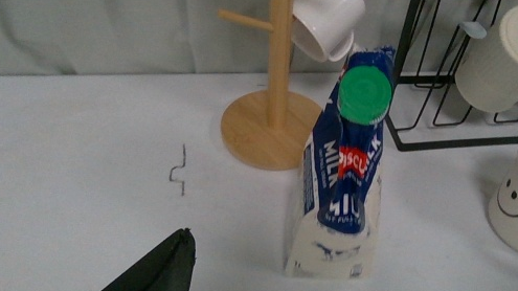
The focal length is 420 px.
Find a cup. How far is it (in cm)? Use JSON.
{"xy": [329, 3], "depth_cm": 39.3}
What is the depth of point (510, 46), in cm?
38.5
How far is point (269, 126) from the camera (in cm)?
47.2
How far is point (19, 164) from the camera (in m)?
0.419
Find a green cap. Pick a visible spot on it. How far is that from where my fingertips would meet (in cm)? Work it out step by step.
Where the fingertips would meet: pixel (354, 233), depth ≈ 10.2 cm
Green cap: pixel (365, 92), depth ≈ 23.5 cm
Forward = object depth - fingertip depth = 23.5 - 10.2 = 13.3 cm
Right of the fingertips ≈ 1.8 cm
Down from the fingertips ≈ -5.1 cm
Total distance = sqrt(forward^2 + right^2 + down^2) = sqrt(13.3^2 + 1.8^2 + (-5.1)^2) = 14.4 cm
